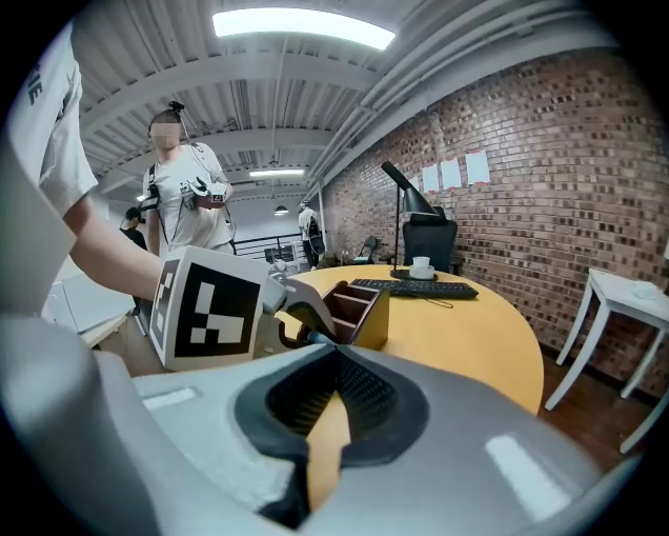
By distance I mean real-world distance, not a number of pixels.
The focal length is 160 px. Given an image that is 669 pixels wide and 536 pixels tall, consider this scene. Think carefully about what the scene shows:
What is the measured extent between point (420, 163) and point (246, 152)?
342.3 centimetres

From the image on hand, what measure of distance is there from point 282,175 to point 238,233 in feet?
7.405

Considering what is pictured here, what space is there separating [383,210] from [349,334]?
2.528 metres

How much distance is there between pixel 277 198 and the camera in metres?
4.512

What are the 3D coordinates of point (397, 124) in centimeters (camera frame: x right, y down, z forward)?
(85.7, -197.7, 165.0)

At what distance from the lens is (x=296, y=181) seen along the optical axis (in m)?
4.481

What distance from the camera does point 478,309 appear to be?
35.4 cm

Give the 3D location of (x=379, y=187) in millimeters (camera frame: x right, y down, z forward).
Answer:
(726, -1304, 2368)

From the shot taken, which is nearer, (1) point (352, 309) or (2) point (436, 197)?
(1) point (352, 309)

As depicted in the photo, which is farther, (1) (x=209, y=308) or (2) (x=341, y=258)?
(2) (x=341, y=258)

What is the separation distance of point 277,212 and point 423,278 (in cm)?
464.3

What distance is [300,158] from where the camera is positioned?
354.4 centimetres

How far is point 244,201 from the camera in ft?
13.775

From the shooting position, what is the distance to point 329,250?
514.7 cm

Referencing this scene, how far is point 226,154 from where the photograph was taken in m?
2.601

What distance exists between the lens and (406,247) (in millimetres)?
1501

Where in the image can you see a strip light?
(304, 27)

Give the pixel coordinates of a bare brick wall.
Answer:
[524,157]

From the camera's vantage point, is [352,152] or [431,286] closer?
[431,286]
